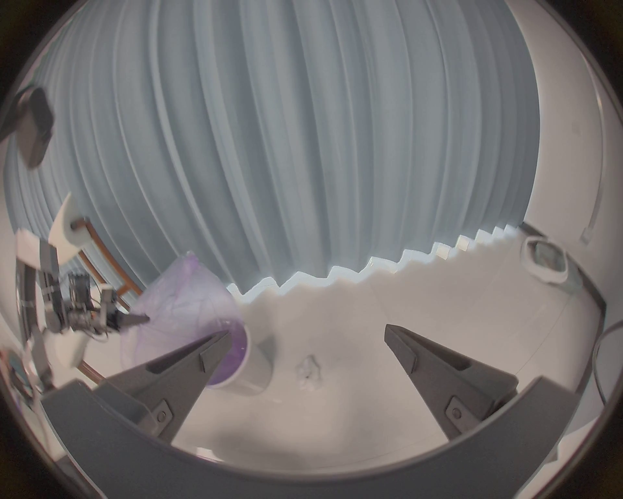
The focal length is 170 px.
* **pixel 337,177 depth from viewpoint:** 59.4cm.
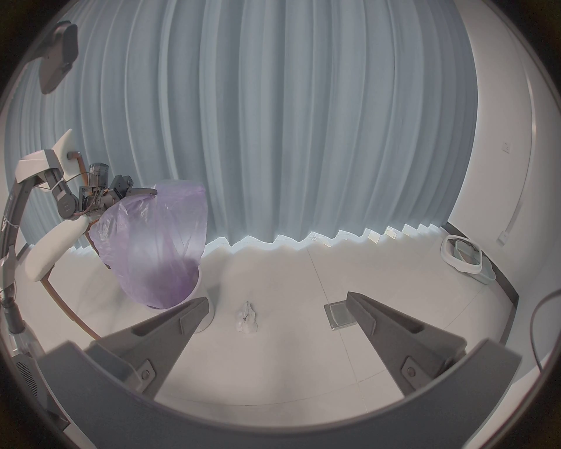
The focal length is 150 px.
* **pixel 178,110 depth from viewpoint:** 45.7cm.
